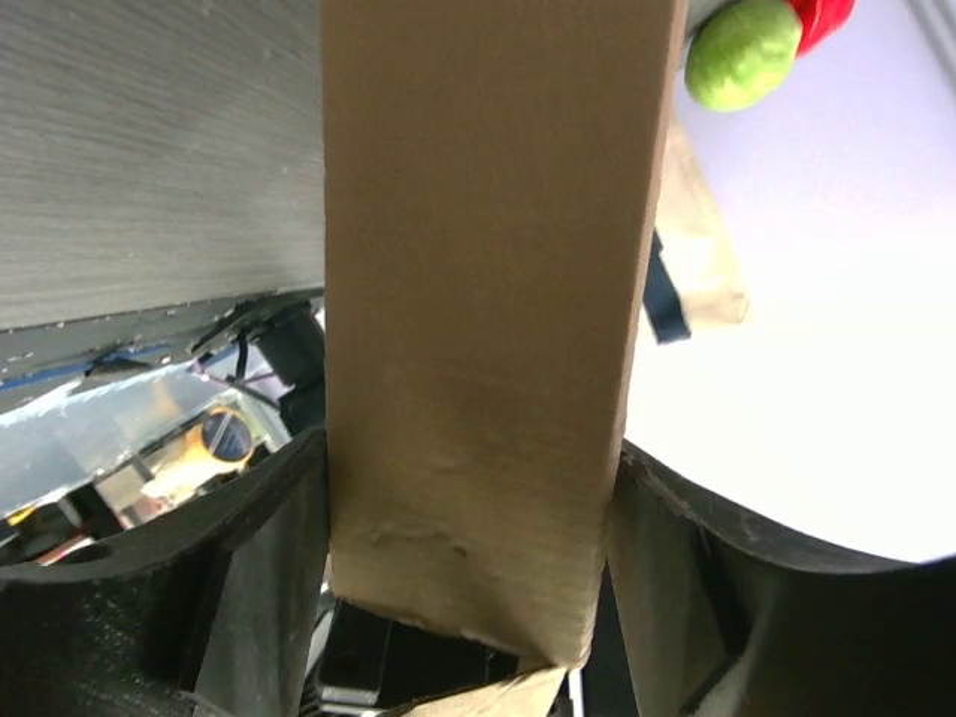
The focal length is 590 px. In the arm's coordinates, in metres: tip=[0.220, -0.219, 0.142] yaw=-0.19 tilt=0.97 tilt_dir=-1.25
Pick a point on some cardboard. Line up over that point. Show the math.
Cardboard: pixel (496, 127)
Where the gripper would land: above the picture
Offset right in the picture ≈ 0.041 m
Offset up in the picture ≈ 0.049 m, ignoring height (the point only appears below the landing spot because of the viewpoint)
Picture right, in the arm's axes = (cos(yaw), sin(yaw)) = (cos(-0.19), sin(-0.19)) = (0.982, -0.189)
Picture up, in the arm's axes = (-sin(yaw), cos(yaw)) = (0.189, 0.982)
Move = offset right × picture right + offset up × picture up = 0.041 × (0.982, -0.189) + 0.049 × (0.189, 0.982) = (0.050, 0.040) m
New position = tip + move = (0.220, -0.219) + (0.050, 0.040) = (0.270, -0.179) m
Distance to move = √(0.050² + 0.040²) = 0.064 m
Already lined up (within 0.02 m)? 0.064 ≥ 0.02, so no
